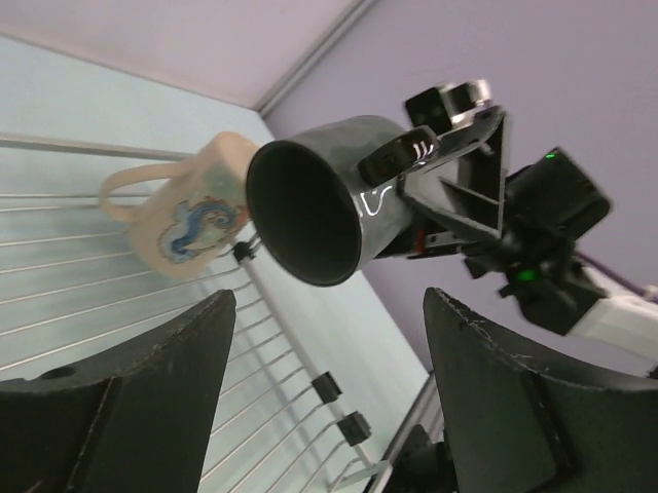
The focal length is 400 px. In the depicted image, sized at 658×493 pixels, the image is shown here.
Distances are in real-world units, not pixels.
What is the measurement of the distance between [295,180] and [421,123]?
161mm

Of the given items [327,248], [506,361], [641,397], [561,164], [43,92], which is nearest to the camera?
[641,397]

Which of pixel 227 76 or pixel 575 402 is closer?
pixel 575 402

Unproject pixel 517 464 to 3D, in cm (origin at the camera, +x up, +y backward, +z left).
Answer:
(-4.1, -7.6, -3.5)

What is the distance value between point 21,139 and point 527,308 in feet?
1.468

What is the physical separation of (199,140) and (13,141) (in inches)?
15.29

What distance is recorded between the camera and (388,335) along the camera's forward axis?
2.584ft

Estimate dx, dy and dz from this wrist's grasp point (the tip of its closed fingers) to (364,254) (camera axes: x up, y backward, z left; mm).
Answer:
(15, -66, -19)

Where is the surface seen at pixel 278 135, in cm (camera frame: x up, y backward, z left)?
(27.6, -96.7, 13.1)

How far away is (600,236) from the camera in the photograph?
0.710 m

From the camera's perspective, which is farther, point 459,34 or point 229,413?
point 459,34

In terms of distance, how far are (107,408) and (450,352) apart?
88 millimetres

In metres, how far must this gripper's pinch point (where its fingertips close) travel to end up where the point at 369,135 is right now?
0.112

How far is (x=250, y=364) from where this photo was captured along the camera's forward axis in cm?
47.8

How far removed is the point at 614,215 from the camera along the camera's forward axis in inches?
27.44

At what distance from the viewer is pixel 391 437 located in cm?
60.6

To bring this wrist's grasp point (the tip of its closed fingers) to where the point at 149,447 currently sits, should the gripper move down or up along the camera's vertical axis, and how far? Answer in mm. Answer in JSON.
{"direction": "down", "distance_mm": 23}

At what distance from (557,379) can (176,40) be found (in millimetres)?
756

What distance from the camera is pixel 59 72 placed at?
519mm

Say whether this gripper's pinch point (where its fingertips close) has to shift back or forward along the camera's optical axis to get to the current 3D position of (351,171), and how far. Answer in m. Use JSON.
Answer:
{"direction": "forward", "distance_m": 0.050}

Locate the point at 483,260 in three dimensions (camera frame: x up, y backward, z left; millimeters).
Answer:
(-10, -360, -136)

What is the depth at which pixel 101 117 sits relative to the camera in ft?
1.737

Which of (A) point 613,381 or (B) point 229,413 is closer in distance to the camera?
(A) point 613,381

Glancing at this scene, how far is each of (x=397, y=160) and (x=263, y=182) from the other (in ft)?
0.283

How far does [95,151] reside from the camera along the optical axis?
0.365m

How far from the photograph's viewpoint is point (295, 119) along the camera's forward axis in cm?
94.2

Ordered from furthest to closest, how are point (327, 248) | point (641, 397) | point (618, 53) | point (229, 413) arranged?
1. point (618, 53)
2. point (229, 413)
3. point (327, 248)
4. point (641, 397)
